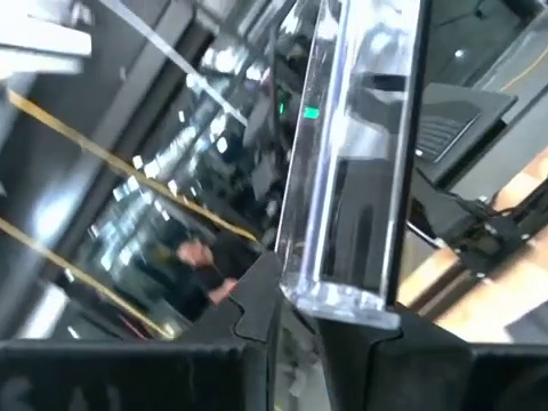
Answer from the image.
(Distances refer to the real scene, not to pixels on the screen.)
[request] Checking: how far is point [491, 215] from point [466, 57]? No need to be exact. Say it as you would aloud.
[reply] Three hundred four centimetres
[request] From this vantage point, how far off is point [97, 17]? No need to be exact. Say it as you would aloud.
[reply] Three hundred twenty-two centimetres
[request] I need the actual distance from point [180, 227] to point [64, 207], not the on-screen one. No need to be exact. Say it as you would aloud.
[reply] One hundred sixteen centimetres
[request] Which is nearest the camera out of point [64, 207] and point [491, 215]?
[reply] Point [491, 215]
[request] How far does the camera sit from point [49, 192]? No need to be exact. Say it as you would aloud.
[reply] Three hundred forty-eight centimetres
[request] At what distance from the camera does point [466, 57] appear? No need to be exact. Say it as you would aloud.
[reply] Three hundred twenty-five centimetres
[request] If I drew a straight line from point [49, 192] to point [442, 24], how long would it be? No need to be exact. Say it as you would aloud.
[reply] Three hundred ninety centimetres
[request] Estimate the camera's range to point [442, 24]. No need to be exact. Say it as you would aloud.
[reply] Three hundred twenty-three centimetres
